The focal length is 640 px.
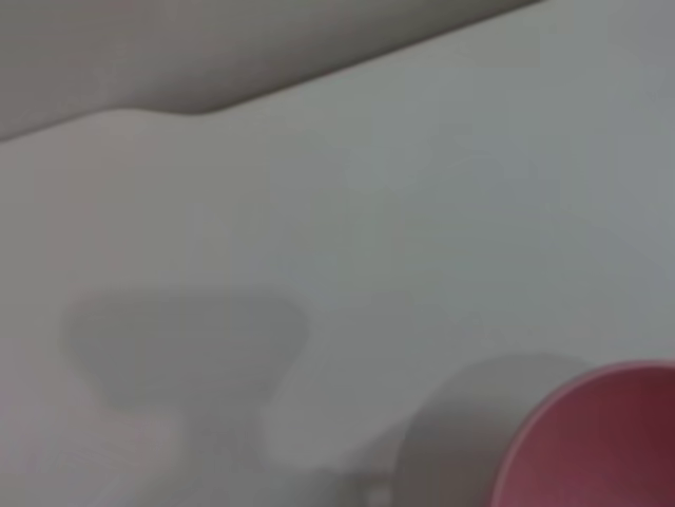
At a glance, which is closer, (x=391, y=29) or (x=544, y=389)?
(x=544, y=389)

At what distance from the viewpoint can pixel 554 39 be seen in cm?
41.1

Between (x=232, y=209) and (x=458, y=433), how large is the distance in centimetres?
15.0

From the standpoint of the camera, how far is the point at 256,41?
1.185 feet

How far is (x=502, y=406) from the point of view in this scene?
287 millimetres

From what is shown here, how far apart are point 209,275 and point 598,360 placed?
0.187 m

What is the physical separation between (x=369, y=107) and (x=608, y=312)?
6.55 inches

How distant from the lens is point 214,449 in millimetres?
263

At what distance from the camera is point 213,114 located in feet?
1.155

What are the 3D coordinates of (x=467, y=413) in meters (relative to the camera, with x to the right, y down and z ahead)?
(0.060, 0.069, 0.284)

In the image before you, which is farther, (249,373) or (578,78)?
(578,78)

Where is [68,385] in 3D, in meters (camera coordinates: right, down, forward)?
(-0.109, 0.053, 0.269)

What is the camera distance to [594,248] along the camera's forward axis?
1.098 ft

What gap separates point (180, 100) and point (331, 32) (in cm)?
9.9

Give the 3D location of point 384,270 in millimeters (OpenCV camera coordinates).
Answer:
(26, 7, 313)

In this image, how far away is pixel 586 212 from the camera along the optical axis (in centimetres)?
34.5

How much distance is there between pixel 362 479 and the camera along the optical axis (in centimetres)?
26.5

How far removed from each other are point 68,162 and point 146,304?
3.51 inches

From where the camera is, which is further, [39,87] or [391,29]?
[391,29]

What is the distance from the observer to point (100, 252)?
11.78 inches

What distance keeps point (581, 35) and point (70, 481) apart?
38.5 centimetres
